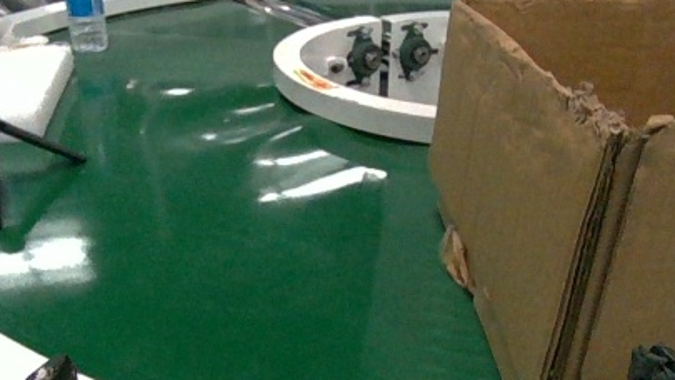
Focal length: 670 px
* **the box at <625, 145> horizontal side vs hand:** Right.
* **the box at <625, 145> z-depth:** 10 inches.
